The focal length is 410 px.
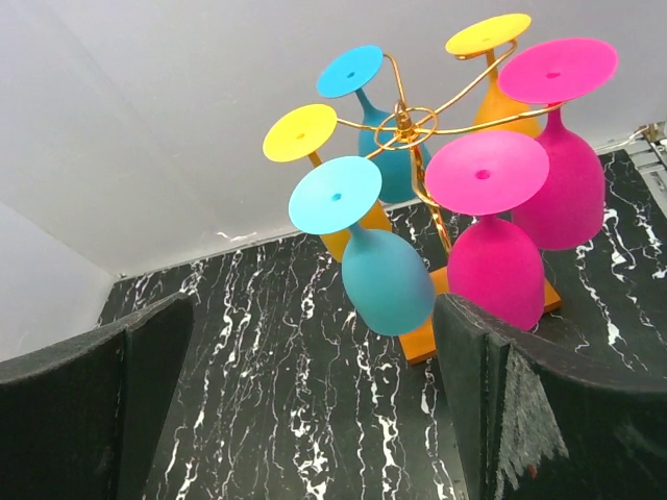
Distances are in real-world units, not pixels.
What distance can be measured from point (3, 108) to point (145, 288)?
43.4 centimetres

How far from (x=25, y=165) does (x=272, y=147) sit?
26.13 inches

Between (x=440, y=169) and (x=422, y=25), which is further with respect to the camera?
(x=422, y=25)

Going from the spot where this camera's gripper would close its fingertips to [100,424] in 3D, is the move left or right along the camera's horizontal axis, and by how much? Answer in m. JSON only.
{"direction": "left", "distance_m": 0.042}

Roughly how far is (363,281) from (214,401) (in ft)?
1.458

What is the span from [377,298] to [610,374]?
28.7cm

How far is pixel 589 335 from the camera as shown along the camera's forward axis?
0.495m

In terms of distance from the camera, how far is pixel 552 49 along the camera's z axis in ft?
1.005

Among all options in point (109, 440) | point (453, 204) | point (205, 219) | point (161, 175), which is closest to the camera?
point (109, 440)

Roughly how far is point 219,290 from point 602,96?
74.4 centimetres

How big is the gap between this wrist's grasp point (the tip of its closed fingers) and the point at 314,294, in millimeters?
574

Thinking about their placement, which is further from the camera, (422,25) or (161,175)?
(161,175)

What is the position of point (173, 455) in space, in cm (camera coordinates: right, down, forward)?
(-25.5, 32.0, 64.4)

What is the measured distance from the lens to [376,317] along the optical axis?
0.377 metres

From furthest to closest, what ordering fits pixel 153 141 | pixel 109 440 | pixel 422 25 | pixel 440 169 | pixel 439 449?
pixel 153 141 > pixel 422 25 > pixel 439 449 > pixel 440 169 > pixel 109 440

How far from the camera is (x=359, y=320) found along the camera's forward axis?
65.0cm

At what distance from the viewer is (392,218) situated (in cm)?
75.1

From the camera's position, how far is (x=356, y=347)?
622 millimetres

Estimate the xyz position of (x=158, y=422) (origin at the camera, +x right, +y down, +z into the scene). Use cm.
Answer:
(-5.1, 4.9, 11.8)

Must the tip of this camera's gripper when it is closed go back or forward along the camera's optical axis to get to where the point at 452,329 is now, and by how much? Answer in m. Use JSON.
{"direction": "back", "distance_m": 0.022}

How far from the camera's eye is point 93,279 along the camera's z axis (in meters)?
1.002

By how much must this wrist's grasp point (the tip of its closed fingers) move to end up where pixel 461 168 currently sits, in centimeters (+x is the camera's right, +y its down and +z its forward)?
(9.2, -7.4, 12.2)

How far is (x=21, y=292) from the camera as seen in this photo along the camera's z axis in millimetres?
846

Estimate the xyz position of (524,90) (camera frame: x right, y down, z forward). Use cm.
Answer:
(13.7, -11.8, 29.3)

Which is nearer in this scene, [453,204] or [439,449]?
[453,204]

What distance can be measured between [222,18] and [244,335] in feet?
1.643

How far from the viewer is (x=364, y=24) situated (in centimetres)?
55.7
